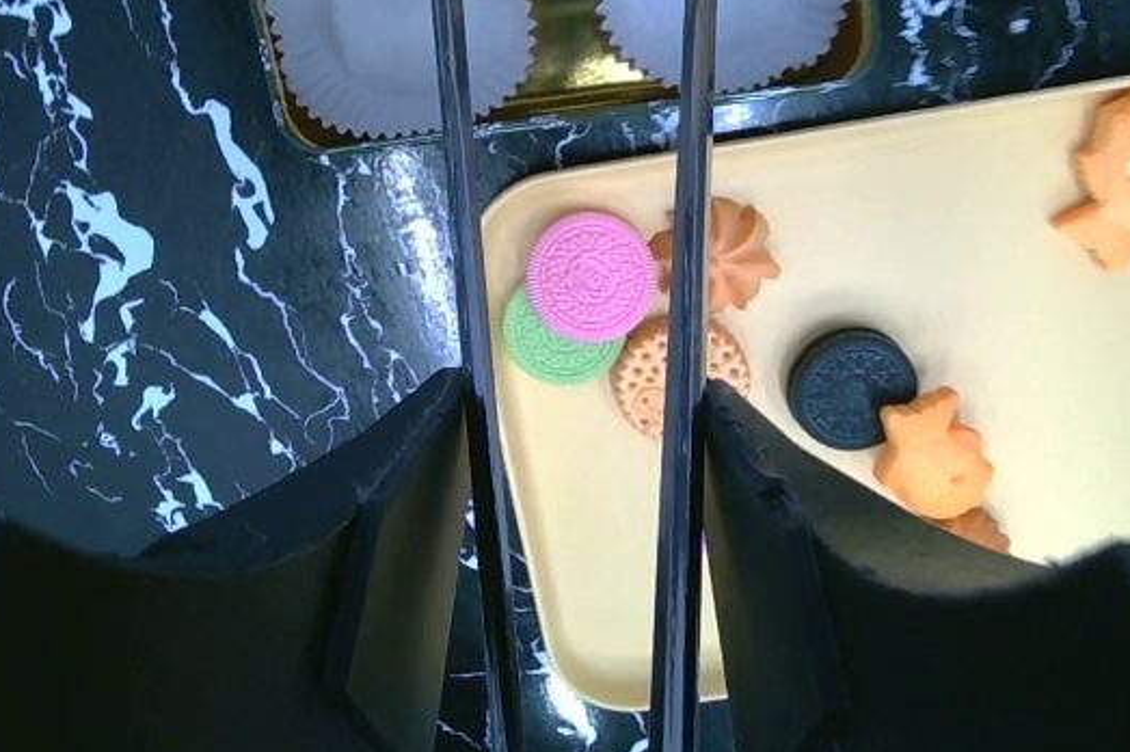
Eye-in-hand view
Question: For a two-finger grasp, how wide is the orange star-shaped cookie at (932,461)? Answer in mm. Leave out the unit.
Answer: 41

